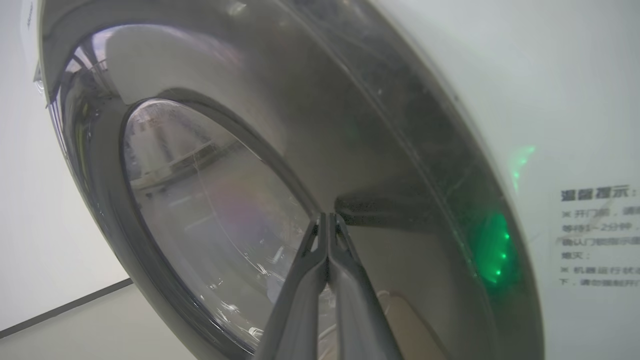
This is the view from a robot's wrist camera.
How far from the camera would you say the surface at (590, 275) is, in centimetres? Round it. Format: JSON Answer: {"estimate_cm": 8}
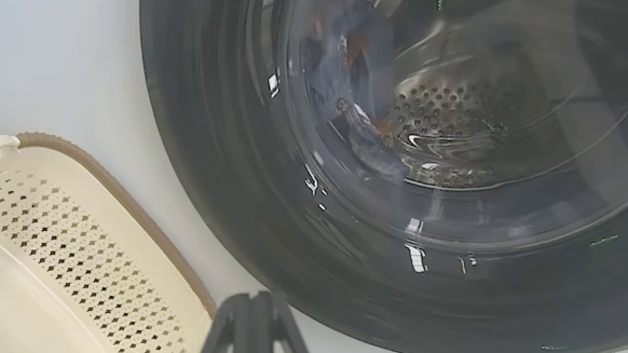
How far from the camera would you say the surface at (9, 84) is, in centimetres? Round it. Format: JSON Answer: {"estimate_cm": 47}
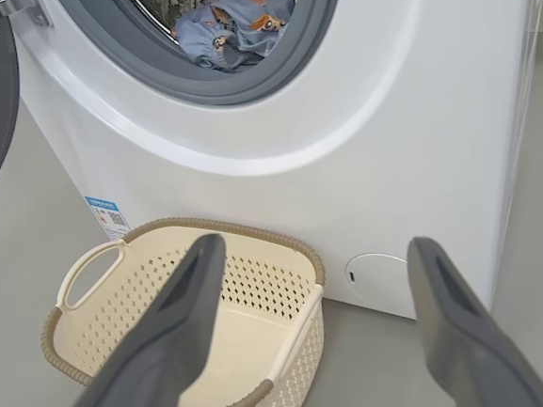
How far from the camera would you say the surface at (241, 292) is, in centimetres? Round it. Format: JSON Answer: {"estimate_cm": 63}
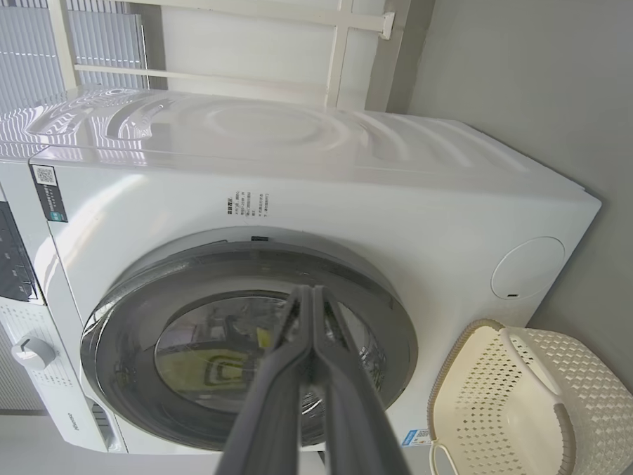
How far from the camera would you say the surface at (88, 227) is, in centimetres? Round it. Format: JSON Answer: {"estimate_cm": 36}
